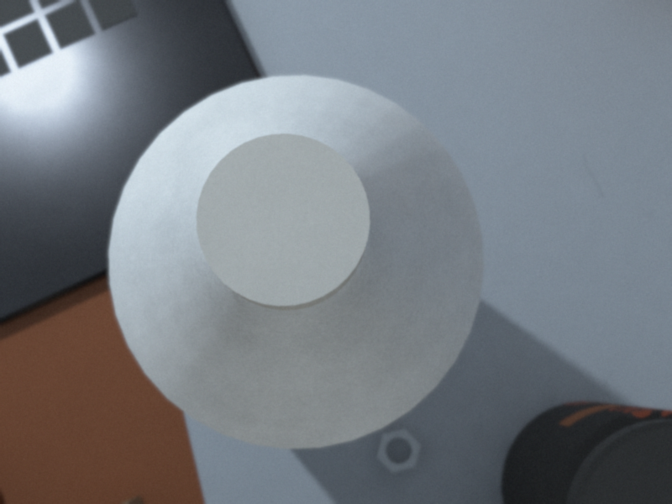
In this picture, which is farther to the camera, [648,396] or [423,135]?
[648,396]

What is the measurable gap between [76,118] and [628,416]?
259 mm

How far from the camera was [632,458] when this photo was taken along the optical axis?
378 mm

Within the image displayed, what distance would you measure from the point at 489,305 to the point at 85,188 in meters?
0.174

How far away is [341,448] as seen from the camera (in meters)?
0.522

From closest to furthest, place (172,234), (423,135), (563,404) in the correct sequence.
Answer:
1. (172,234)
2. (423,135)
3. (563,404)

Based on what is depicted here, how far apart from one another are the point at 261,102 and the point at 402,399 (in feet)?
0.243

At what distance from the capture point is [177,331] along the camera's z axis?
0.881 feet

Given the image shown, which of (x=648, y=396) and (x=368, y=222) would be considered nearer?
(x=368, y=222)

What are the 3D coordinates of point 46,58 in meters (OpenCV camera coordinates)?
(-0.120, -0.080, 0.525)

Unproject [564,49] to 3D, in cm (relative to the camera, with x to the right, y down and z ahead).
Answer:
(9.7, -8.6, 53.8)

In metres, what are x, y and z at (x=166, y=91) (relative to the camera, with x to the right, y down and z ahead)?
(-0.070, -0.066, 0.524)

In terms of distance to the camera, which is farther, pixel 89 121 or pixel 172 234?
pixel 89 121

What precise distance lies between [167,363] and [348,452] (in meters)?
0.251

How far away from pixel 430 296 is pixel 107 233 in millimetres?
272

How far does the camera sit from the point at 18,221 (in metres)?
0.519

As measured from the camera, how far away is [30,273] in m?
0.517

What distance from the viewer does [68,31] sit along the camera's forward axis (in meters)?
0.525

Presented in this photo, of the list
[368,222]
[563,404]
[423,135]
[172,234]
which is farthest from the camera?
[563,404]

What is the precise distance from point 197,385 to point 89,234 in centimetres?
25.2

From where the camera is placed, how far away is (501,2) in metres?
0.540

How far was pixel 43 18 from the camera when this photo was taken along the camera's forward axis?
0.527 meters

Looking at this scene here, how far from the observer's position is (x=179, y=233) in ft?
0.841
